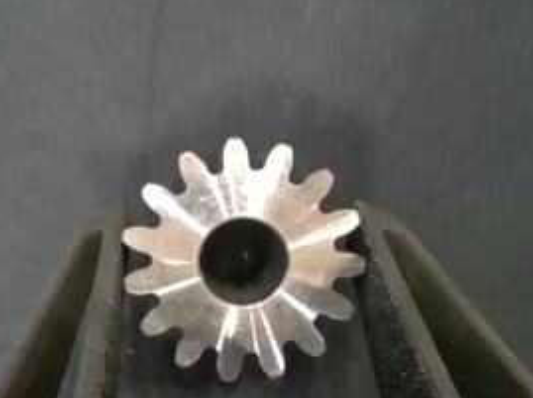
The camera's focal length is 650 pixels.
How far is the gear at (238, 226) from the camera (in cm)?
11.5
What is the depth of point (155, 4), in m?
0.139
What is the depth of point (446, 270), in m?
0.139
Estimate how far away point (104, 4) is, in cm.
13.9
